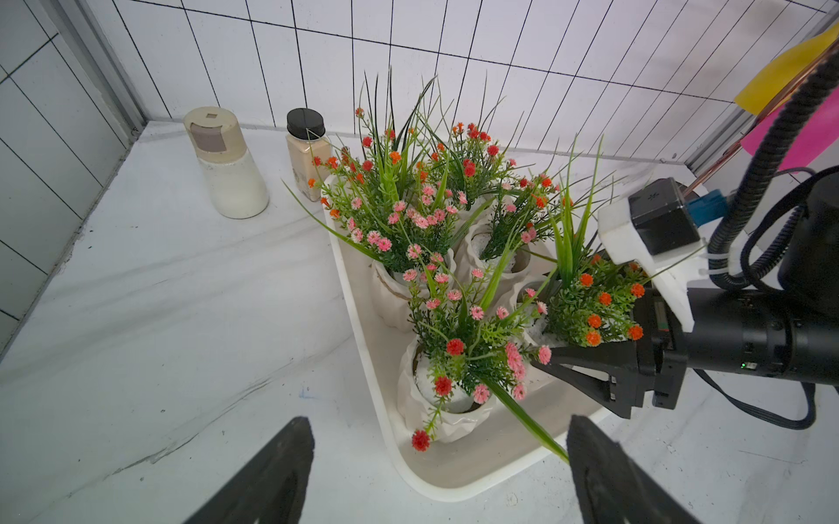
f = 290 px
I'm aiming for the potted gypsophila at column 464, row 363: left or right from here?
With respect to the fingers, the potted gypsophila at column 464, row 363 is located on the right.

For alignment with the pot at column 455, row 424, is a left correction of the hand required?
nope

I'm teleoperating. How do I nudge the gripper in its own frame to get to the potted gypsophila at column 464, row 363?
In the gripper's own frame, the offset from the fingertips to the potted gypsophila at column 464, row 363 is 0.7 inches right, 1.7 inches down and 2.8 inches forward.

